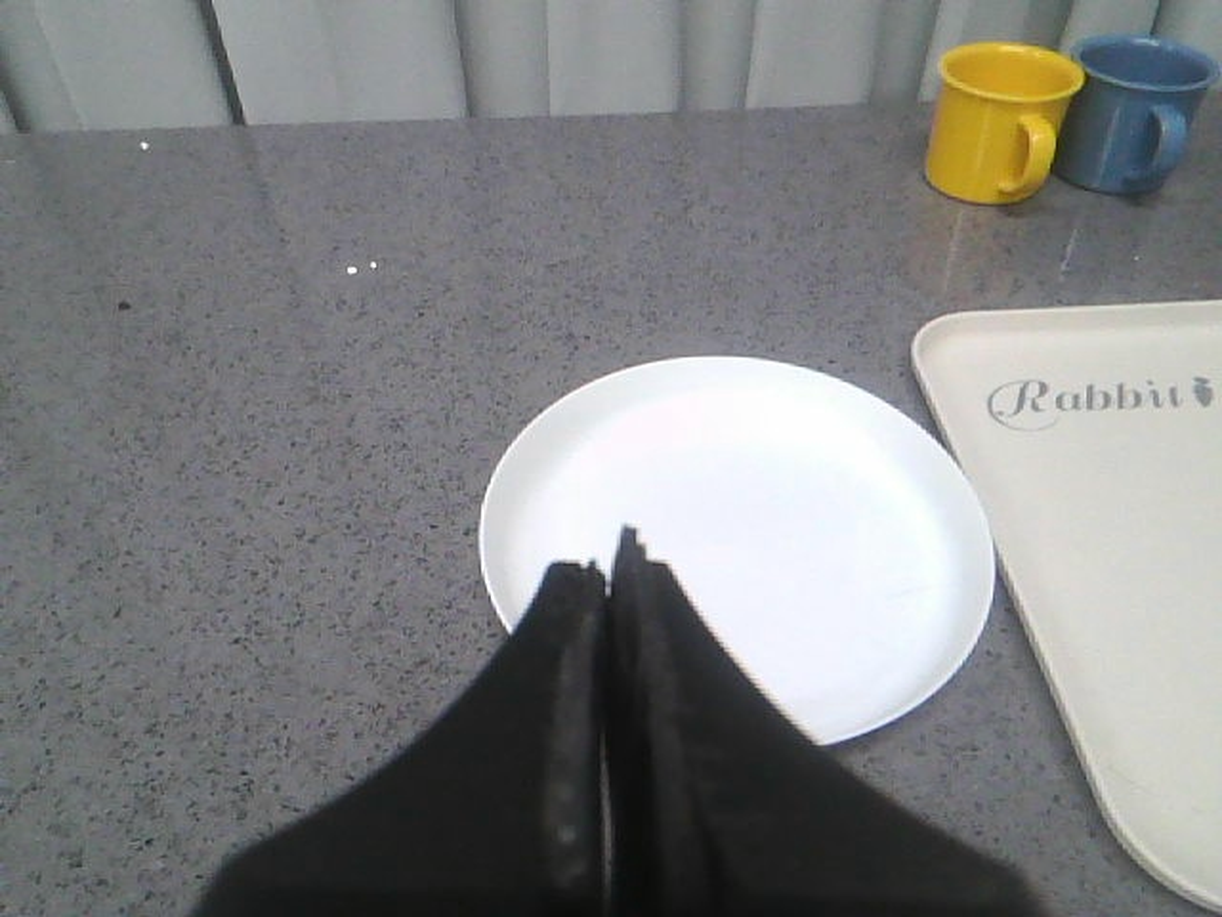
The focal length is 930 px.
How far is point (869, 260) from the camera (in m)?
0.505
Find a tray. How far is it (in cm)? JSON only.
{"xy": [1079, 415], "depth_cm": 40.6}
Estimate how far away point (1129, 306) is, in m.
0.441
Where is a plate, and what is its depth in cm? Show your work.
Location: (821, 530)
Edge pixels: (511, 444), (984, 618)
Span in pixels = √((984 - 511)² + (618 - 444)²) = 504 px
Physical span ≈ 18.5 cm
Distance = focal length × physical span / span in pixels = 930 × 18.5 / 504 = 34.1 cm
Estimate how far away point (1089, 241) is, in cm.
51.1
